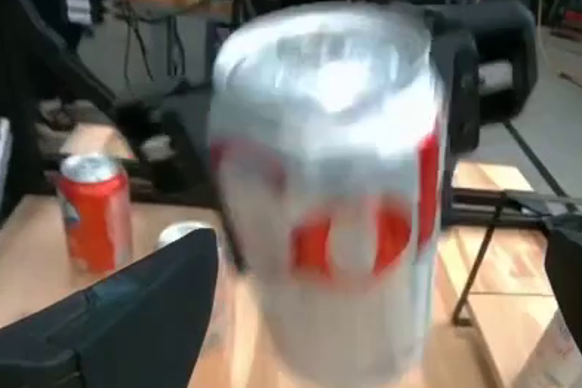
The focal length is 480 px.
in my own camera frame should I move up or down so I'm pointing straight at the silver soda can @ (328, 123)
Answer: up
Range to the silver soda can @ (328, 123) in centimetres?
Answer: 11
